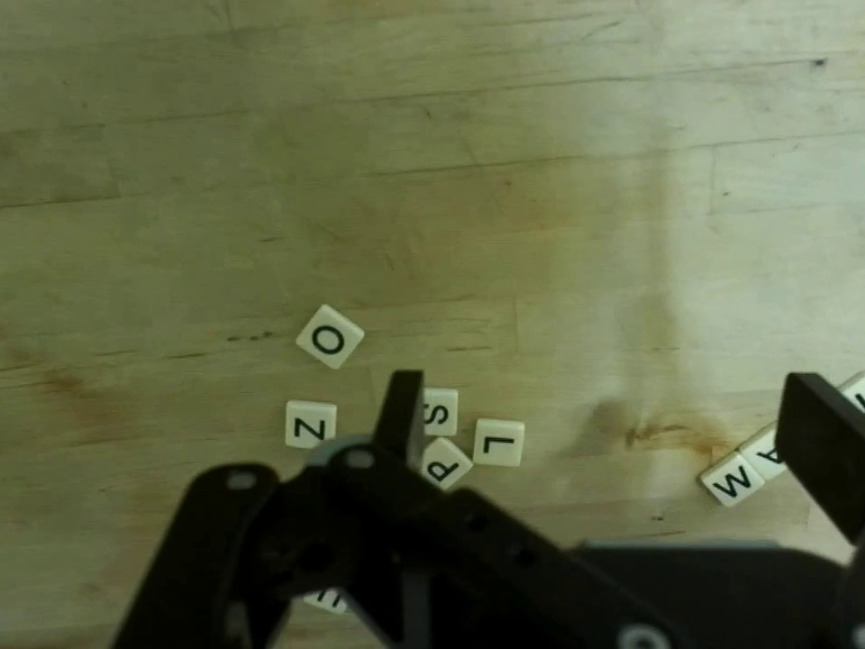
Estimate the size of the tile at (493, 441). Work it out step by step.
Actual size ≈ 1.9 cm
Endpoints: (474, 440), (523, 445)
Apparent size = √((523 − 474)² + (445 − 440)²) = 49 px
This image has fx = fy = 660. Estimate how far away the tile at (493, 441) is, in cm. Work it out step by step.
Distance = focal length × actual size ÷ apparent size = 660 × 1.9 ÷ 49 = 25.6 cm
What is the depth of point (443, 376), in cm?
25.0
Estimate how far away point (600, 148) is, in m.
0.218
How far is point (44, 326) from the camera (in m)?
0.242
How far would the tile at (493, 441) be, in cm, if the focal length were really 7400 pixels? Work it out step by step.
Distance = focal length × actual size ÷ apparent size = 7400 × 1.9 ÷ 49 = 286.9 cm
